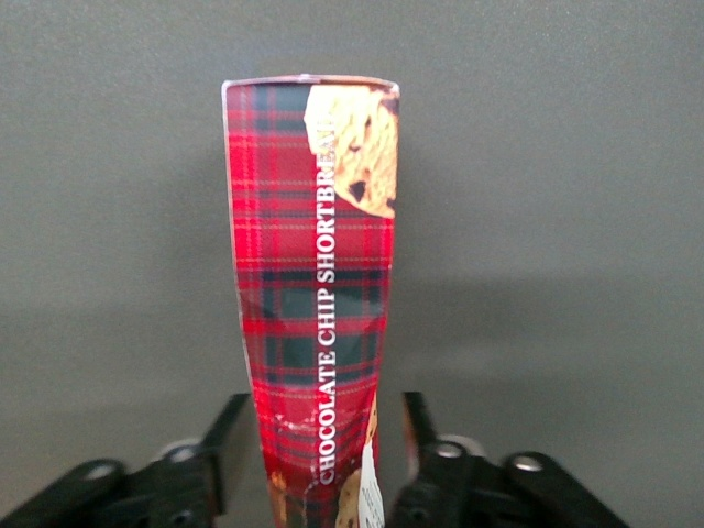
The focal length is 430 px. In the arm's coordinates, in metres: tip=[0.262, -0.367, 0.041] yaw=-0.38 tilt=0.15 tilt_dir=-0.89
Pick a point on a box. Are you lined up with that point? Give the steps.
Box: at (312, 285)
Going straight down, the gripper lands at: (323, 406)
Offset right in the picture ≈ -0.003 m
Offset up in the picture ≈ 0.060 m
Picture right, in the arm's axes = (cos(yaw), sin(yaw)) = (cos(-0.38), sin(-0.38)) = (0.929, -0.371)
Picture up, in the arm's axes = (-sin(yaw), cos(yaw)) = (0.371, 0.929)
Move = offset right × picture right + offset up × picture up = -0.003 × (0.929, -0.371) + 0.060 × (0.371, 0.929) = (0.019, 0.057) m
Target = tip + move = (0.262, -0.367) + (0.019, 0.057) = (0.281, -0.310) m
Length of the move = √(0.019² + 0.057²) = 0.060 m
Lined up (within 0.02 m)? 0.060 ≥ 0.02, so no
